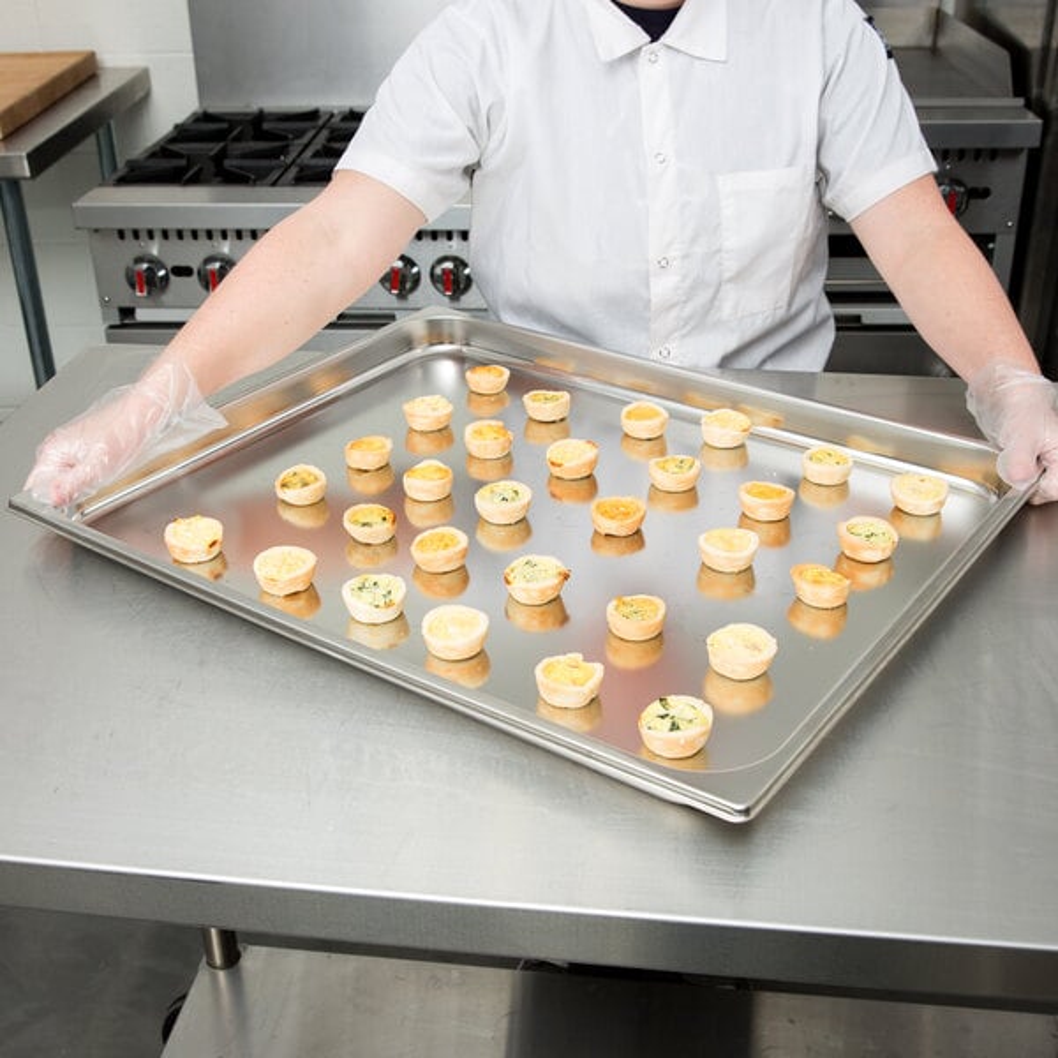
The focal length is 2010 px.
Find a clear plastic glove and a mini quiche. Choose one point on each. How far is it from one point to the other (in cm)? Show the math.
Clear plastic glove: pixel (120, 434), depth ≈ 162.1 cm
Mini quiche: pixel (676, 725), depth ≈ 133.8 cm
Gap across the image ≈ 47.5 cm
Depth gap = 162.1 − 133.8 = 28.3 cm
Total distance = √(gap across the image² + depth gap²) = √(47.5² + 28.3²) = 55.3 cm
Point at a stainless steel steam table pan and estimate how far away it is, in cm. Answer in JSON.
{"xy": [568, 536], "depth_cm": 157.5}
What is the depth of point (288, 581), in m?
1.490
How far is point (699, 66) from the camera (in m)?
1.866
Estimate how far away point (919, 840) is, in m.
1.284
